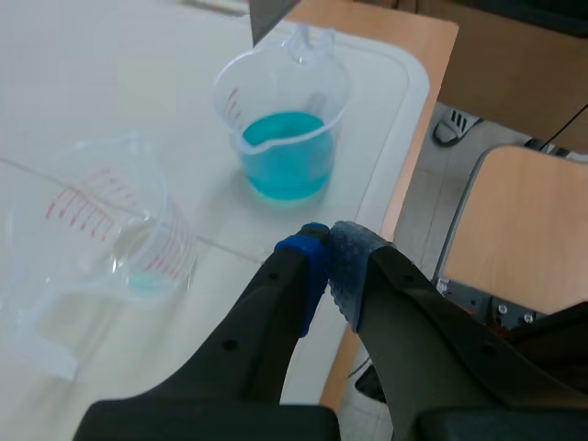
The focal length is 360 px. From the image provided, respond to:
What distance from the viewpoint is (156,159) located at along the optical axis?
1.078ft

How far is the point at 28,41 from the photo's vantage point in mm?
410

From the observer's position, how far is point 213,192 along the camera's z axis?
309 mm

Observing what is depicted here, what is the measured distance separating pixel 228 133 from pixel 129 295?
0.166 meters

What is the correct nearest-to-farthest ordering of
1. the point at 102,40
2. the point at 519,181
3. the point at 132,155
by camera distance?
1. the point at 132,155
2. the point at 102,40
3. the point at 519,181

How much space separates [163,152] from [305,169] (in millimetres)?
148

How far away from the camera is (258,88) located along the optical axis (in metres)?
0.284

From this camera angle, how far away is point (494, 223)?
51.7 cm

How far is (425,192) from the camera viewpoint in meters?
1.337

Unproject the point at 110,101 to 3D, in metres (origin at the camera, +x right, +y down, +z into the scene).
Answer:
(-0.190, -0.128, 0.364)

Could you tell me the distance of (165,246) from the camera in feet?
0.942

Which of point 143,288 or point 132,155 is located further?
point 132,155

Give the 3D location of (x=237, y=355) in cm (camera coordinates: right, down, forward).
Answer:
(-1.1, 2.3, 6.6)

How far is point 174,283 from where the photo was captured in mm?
274

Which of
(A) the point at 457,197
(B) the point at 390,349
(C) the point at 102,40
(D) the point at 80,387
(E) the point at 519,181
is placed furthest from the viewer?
(A) the point at 457,197

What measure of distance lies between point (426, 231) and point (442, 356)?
1.266 metres

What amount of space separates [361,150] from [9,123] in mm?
348

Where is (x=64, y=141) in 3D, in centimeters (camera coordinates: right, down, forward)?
(-22.4, -8.3, 34.3)

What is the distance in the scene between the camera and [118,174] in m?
0.324

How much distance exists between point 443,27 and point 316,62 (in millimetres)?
599

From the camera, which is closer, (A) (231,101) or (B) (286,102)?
(A) (231,101)

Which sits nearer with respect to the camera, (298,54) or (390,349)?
(390,349)

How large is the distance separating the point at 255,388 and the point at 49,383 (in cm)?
25.9
